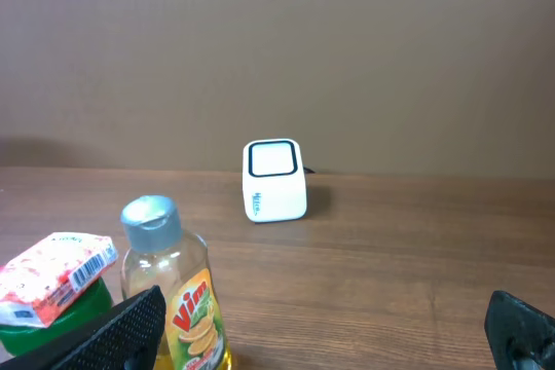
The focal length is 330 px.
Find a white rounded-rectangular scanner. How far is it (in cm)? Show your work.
Pixel: (272, 168)
Opposite edges: (243, 182), (304, 178)
Span in the image = √((304 - 243)² + (182 - 178)²) = 61 px
Physical span ≈ 8.8 cm
Depth = focal length × physical span / span in the image = 330 × 8.8 / 61 = 47.6 cm
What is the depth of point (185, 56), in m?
0.579
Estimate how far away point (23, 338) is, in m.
0.217
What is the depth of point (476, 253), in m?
0.414
